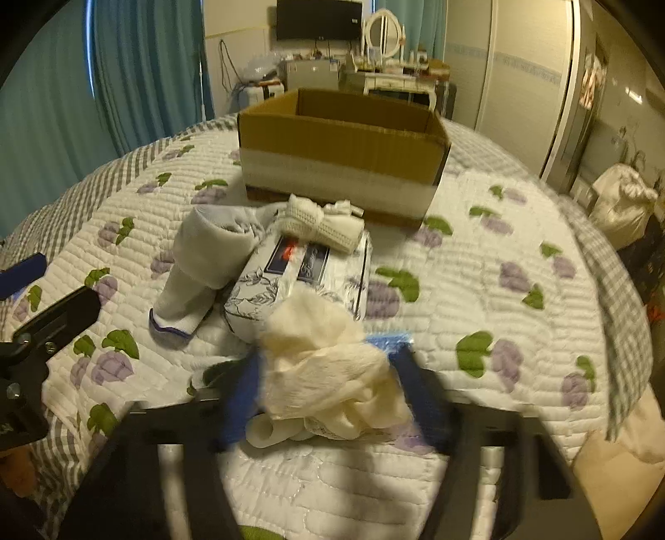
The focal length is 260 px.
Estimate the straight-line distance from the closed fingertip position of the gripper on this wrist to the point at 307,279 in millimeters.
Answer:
49

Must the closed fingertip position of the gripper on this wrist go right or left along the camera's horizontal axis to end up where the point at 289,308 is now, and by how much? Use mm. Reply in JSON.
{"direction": "left", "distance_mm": 18}

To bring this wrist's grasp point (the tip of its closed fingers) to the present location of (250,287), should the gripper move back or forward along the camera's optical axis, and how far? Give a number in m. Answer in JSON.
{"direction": "forward", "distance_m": 0.023}

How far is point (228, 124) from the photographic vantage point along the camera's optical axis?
43.7 centimetres

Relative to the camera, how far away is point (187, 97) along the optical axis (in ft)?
4.63

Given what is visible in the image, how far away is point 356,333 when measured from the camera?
109 millimetres

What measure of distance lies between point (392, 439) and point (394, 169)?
8.74 inches

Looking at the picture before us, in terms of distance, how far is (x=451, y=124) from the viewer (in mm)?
508

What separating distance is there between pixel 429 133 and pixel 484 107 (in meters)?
2.32

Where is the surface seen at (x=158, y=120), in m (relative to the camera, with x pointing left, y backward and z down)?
(1.398, -1.414, -1.279)

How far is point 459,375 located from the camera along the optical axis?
0.16 meters

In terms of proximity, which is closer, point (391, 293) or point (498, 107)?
point (391, 293)

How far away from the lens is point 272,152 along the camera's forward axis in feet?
0.77

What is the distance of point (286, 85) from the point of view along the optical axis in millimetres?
1385

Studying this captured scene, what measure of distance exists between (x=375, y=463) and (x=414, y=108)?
0.42 m

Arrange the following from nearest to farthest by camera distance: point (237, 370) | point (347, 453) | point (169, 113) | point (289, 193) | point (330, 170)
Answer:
point (237, 370), point (347, 453), point (330, 170), point (289, 193), point (169, 113)

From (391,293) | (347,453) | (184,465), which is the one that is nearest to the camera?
(184,465)

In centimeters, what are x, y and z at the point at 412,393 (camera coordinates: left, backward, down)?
(-3.0, -8.5, 4.3)

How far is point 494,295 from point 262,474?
0.797 ft

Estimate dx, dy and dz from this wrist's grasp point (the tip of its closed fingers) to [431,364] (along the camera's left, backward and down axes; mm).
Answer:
(-70, -38, 25)

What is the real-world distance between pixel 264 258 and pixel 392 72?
2.27 m

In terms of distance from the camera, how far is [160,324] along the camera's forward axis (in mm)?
172

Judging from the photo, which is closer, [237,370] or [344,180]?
[237,370]

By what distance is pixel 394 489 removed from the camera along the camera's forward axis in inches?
3.99

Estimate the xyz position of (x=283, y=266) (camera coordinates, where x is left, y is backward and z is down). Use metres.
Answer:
(0.031, -0.163, -0.008)

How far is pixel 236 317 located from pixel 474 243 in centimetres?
25.2

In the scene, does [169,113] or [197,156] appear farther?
[169,113]
